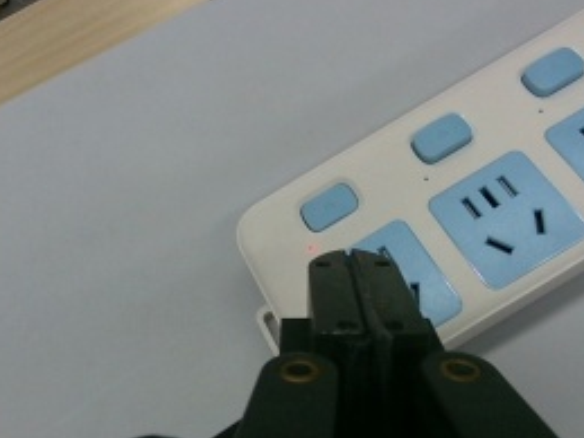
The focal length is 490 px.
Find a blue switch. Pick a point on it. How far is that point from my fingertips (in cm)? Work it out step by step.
Where the fingertips would meet: at (350, 290), depth ~ 11.4 cm
Blue switch: at (555, 71), depth ~ 15.4 cm
Forward = object depth - fingertip depth = 15.4 - 11.4 = 4.0 cm
Right of the fingertips ~ 6.8 cm
Down from the fingertips ~ -6.6 cm
Total distance = sqrt(forward**2 + right**2 + down**2) = sqrt(4.0**2 + 6.8**2 + (-6.6)**2) = 10.3 cm
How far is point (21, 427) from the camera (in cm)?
18.5
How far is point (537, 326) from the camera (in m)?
0.160
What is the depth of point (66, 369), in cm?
19.0
